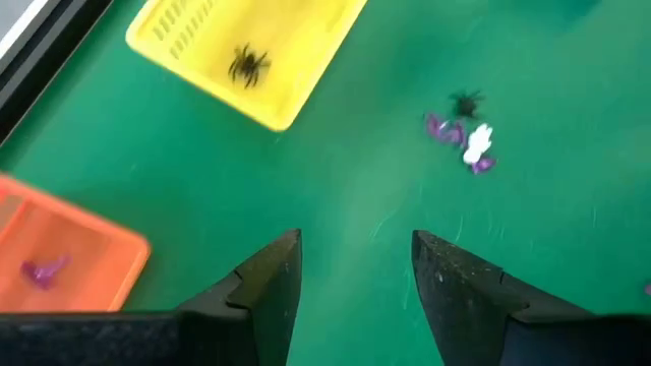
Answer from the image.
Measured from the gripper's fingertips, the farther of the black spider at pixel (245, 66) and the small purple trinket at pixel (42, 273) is the small purple trinket.
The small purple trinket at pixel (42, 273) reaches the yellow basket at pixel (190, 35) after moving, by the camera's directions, 10 cm to the right, 17 cm up and 2 cm forward.
